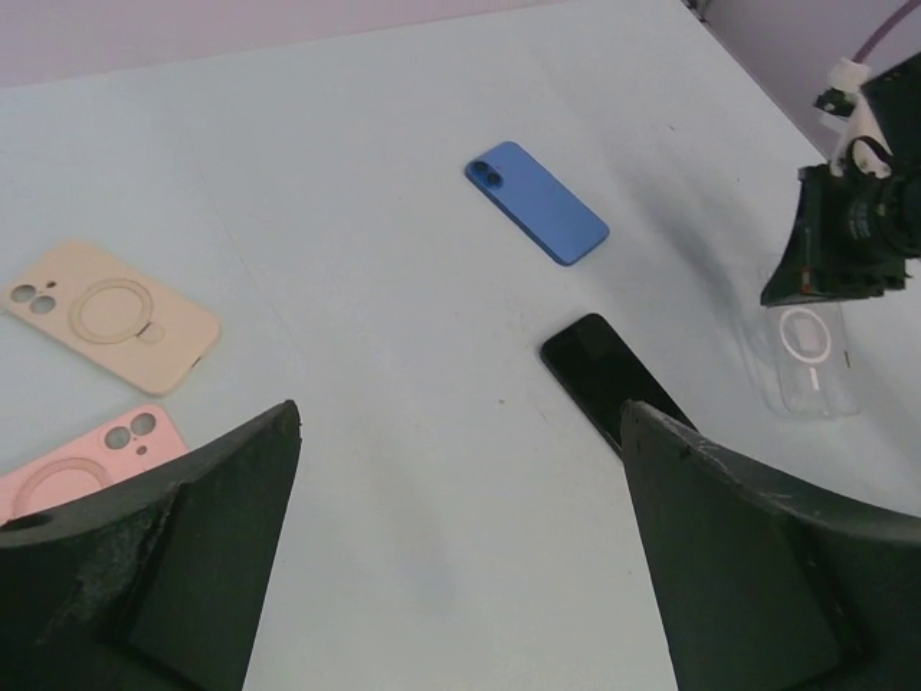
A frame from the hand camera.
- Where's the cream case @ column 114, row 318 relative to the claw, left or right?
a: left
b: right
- a: left
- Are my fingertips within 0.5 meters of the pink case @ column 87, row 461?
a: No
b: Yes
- b: Yes
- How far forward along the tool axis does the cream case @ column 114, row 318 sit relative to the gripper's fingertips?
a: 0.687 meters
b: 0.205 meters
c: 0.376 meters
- b: 0.205 meters
